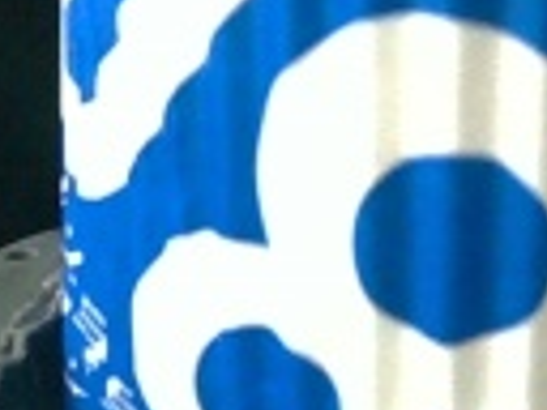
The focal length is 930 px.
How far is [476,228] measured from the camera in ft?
0.162

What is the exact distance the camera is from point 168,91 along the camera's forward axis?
5.5 cm

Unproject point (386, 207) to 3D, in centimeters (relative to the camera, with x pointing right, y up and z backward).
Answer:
(0.6, 0.0, -5.0)

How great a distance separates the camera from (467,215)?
1.94 inches

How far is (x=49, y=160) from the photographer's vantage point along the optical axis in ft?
3.770

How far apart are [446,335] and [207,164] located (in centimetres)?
1.7

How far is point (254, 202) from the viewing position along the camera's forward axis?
2.11 inches

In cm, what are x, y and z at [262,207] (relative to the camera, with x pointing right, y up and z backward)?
(0.0, 0.0, -5.3)

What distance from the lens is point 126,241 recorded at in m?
0.060

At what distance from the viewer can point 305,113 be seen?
0.167 ft

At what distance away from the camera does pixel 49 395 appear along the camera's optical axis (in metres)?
0.078

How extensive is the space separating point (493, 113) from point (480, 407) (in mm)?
17

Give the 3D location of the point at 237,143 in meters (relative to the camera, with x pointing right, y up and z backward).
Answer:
(-0.002, 0.003, -0.053)

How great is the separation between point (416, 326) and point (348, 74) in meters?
0.015

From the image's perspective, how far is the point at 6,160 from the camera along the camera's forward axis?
44.40 inches

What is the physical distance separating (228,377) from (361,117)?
1.9cm
